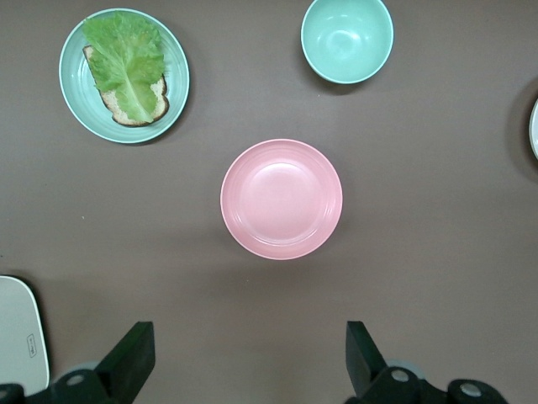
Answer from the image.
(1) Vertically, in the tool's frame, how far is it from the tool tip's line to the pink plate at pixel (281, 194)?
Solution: 1.9 in up
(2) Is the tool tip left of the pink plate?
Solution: Yes
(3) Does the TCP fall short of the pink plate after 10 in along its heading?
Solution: Yes
